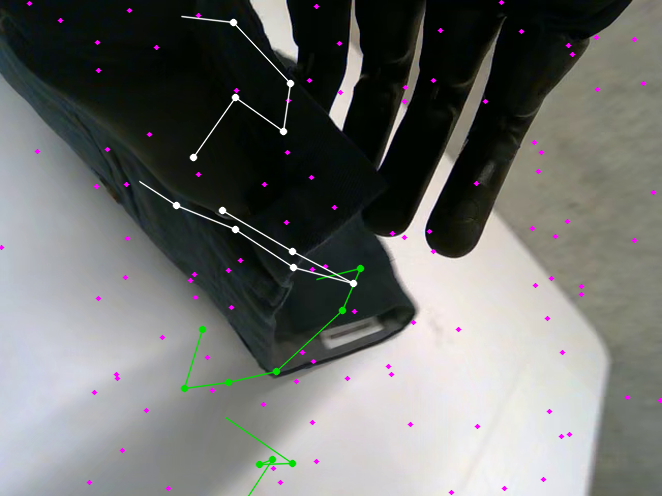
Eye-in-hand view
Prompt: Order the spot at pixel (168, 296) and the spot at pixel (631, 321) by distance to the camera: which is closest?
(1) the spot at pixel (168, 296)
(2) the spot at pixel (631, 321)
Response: (1) the spot at pixel (168, 296)

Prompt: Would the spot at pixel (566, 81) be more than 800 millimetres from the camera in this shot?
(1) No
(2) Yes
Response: (1) No

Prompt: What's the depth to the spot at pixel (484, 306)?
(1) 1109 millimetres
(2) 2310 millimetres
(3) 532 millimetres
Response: (3) 532 millimetres

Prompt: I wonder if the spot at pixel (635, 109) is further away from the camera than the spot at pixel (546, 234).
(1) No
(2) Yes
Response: (1) No

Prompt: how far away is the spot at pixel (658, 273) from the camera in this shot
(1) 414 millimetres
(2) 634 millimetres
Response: (2) 634 millimetres

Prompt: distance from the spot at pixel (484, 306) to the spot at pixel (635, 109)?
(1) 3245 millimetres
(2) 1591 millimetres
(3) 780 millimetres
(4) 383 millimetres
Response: (4) 383 millimetres

